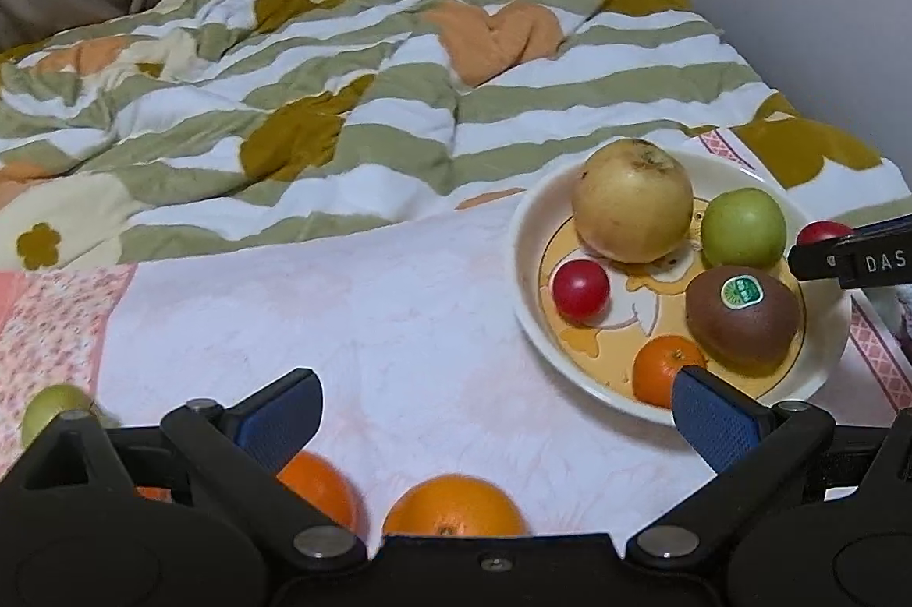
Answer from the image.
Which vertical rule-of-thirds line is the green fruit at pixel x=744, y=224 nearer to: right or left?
right
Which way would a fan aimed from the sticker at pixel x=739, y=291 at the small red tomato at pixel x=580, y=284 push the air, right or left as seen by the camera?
left
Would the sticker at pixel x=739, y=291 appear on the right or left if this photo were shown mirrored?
left
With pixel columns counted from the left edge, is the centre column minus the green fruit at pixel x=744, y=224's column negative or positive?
negative
